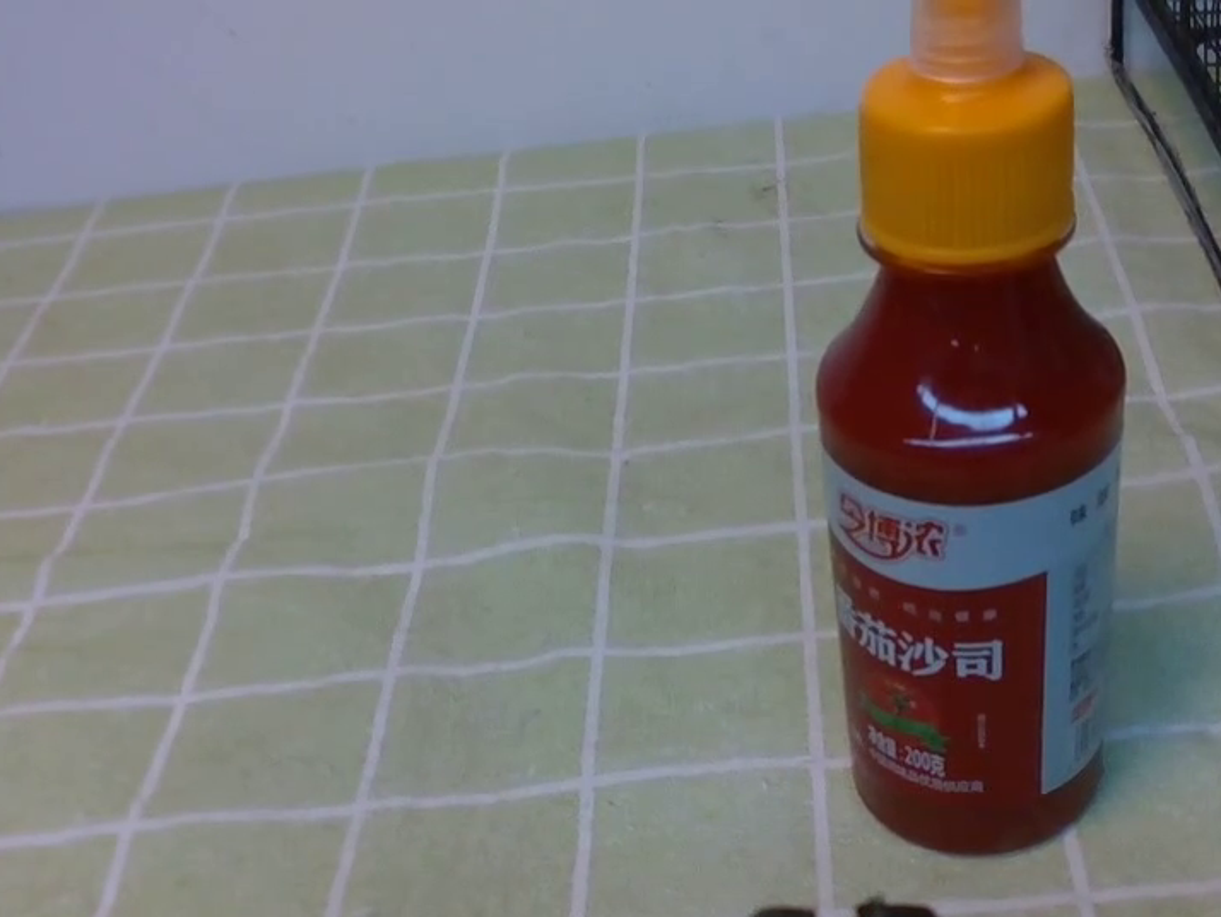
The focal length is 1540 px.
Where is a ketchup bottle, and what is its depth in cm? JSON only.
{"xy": [972, 378], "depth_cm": 23.2}
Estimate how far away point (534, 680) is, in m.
0.34
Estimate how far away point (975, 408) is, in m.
0.23
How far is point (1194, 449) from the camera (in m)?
0.38
